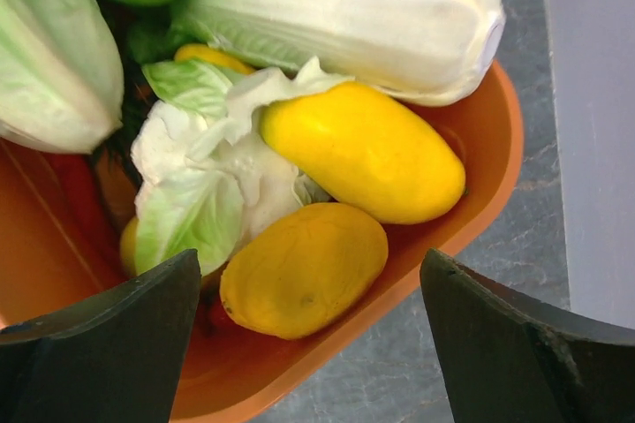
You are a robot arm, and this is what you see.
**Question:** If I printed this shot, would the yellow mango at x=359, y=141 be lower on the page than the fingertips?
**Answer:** no

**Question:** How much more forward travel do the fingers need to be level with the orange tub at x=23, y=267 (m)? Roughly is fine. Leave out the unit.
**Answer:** 0.01

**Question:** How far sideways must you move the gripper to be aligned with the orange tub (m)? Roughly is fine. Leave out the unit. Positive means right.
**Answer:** -0.13

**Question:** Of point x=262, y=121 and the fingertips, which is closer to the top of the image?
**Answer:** point x=262, y=121

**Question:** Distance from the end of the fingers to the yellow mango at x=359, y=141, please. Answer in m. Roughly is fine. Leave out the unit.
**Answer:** 0.08

